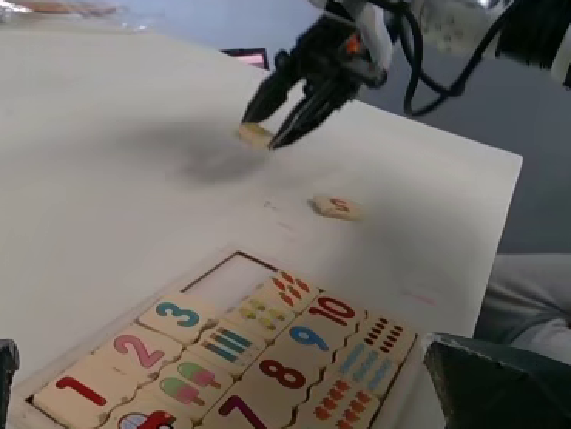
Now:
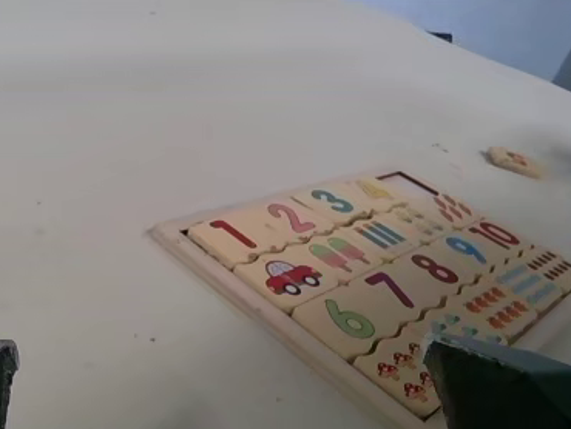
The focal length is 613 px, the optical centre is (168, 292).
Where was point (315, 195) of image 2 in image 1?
[160, 311]
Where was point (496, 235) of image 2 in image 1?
[333, 310]
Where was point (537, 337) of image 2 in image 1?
out of view
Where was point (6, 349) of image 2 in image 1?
on the gripper
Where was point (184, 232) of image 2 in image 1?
[29, 400]
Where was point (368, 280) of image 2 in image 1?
[221, 410]
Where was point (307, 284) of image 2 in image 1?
out of view
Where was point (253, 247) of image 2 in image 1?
[104, 404]
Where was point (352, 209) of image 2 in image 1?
[198, 319]
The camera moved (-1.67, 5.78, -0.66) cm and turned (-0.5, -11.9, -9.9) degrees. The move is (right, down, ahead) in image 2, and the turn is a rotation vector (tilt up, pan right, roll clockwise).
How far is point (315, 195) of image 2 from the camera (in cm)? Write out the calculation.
Same point in image 1: (160, 311)
Lens distortion: small
Without the rotation = (160, 311) rotated by (0.5, 11.9, 9.9) degrees = (285, 315)
Parallax in y = 315 - 195 = 120 px
Pixels from centre = 315 - 292 = 23 px
Depth = (focal length * move down - pixels from centre * move ahead) / parallax = (613 * 5.78 - 23 * (-0.66)) / 120 = (3543.14 - (-15.18)) / 120 = 3558.32 / 120 = 29.7 cm
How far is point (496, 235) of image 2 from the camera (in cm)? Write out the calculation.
Same point in image 1: (333, 310)
Lens distortion: small
Without the rotation = (333, 310) rotated by (0.5, 11.9, 9.9) degrees = (473, 348)
Parallax in y = 348 - 235 = 113 px
Pixels from centre = 348 - 292 = 56 px
Depth = (focal length * move down - pixels from centre * move ahead) / parallax = (613 * 5.78 - 56 * (-0.66)) / 113 = (3543.14 - (-36.96)) / 113 = 3580.1 / 113 = 31.7 cm
